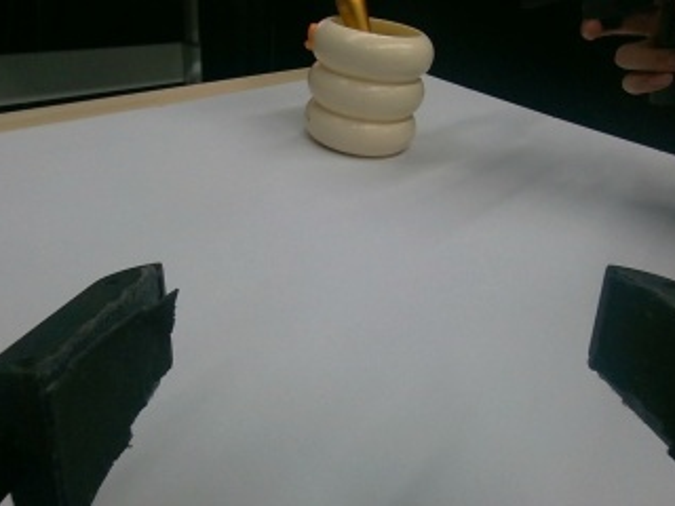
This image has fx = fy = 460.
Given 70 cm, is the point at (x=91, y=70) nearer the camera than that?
No.
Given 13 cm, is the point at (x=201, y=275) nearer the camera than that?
No.
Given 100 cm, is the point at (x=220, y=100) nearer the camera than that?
Yes.
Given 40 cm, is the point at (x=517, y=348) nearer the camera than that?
Yes.
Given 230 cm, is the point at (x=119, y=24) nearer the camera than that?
Yes.
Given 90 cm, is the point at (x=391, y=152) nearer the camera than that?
Yes.
